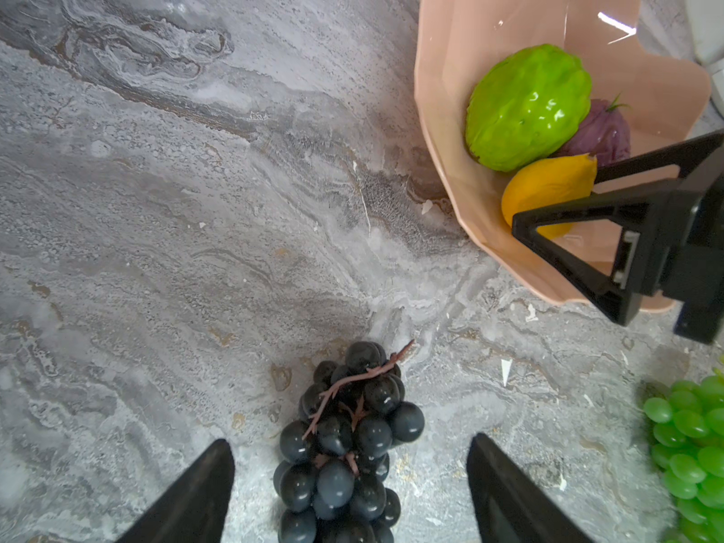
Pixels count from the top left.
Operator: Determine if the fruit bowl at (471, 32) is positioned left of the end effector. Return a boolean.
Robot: false
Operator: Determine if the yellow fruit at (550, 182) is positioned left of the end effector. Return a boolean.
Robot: false
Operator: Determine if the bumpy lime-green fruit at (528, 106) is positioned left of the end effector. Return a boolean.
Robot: false
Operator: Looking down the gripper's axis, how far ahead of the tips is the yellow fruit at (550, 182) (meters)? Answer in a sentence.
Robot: In the gripper's forward direction, the gap from the tips to the yellow fruit at (550, 182) measures 0.146 m.
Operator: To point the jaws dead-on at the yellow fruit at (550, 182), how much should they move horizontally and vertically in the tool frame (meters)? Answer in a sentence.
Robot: Aligning the claw with the yellow fruit at (550, 182) in the end effector's frame takes 0.136 m right and 0.051 m up.
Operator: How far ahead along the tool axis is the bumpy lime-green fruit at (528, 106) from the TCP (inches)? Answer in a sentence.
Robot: The bumpy lime-green fruit at (528, 106) lies ahead of the gripper tips, along the gripper axis, by 5.9 in.
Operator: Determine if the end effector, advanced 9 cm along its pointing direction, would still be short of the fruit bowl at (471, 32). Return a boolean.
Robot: true
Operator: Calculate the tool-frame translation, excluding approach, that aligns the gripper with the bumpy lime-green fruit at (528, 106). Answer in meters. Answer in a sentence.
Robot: To line the gripper up with the bumpy lime-green fruit at (528, 106) in its own frame, it should move 0.113 m right and 0.093 m up.
